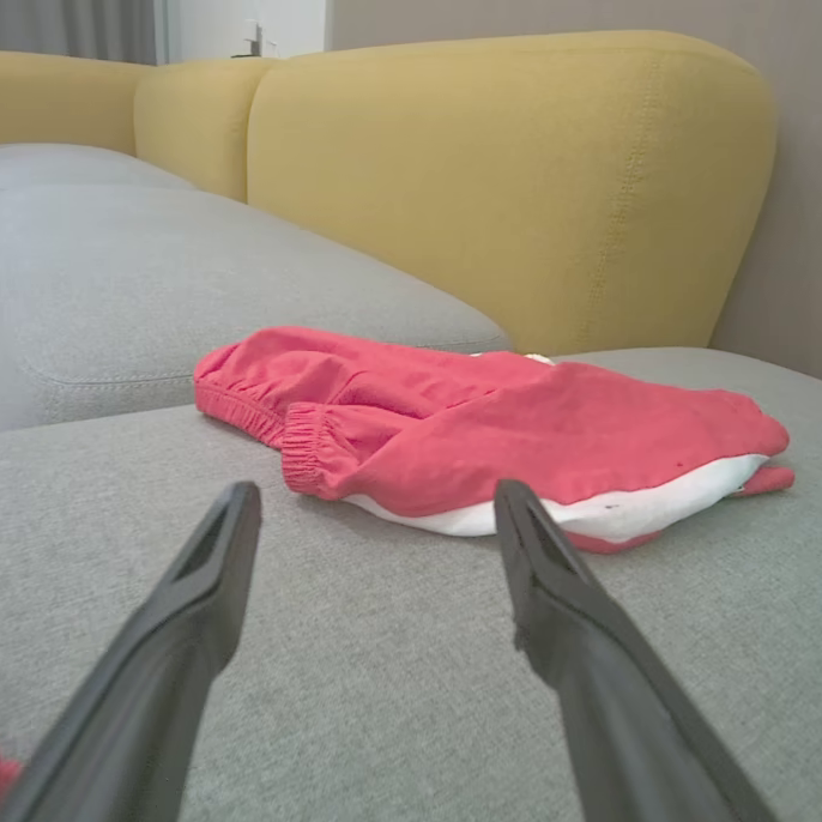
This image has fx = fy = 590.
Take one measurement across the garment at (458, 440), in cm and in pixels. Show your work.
True span ~ 32.9 cm
Edge pixels: (202, 410), (792, 481)
Span in the image = sqrt((792 - 202)**2 + (481 - 410)**2) = 594 px
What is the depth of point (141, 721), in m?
0.061
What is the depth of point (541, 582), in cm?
8.1
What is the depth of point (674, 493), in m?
0.263
